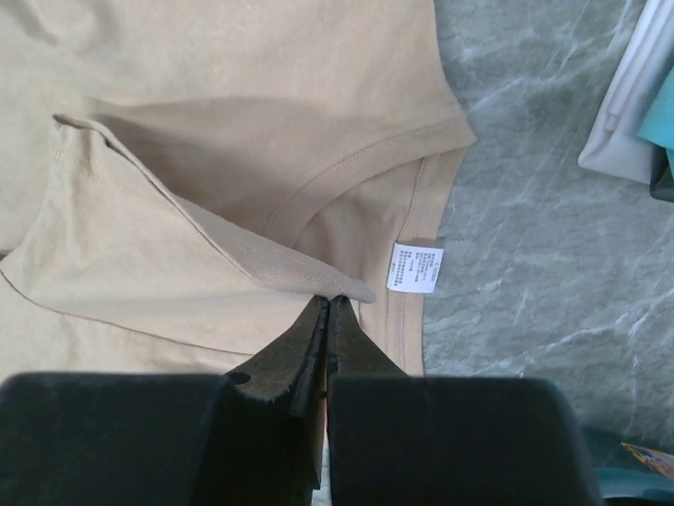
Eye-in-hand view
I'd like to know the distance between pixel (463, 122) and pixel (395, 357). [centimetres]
16.0 cm

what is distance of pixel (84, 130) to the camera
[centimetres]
20.6 cm

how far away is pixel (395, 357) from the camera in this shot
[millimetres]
289 mm

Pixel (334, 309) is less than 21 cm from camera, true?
yes

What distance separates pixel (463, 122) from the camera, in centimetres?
23.6 cm

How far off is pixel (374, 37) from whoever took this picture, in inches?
8.5 in

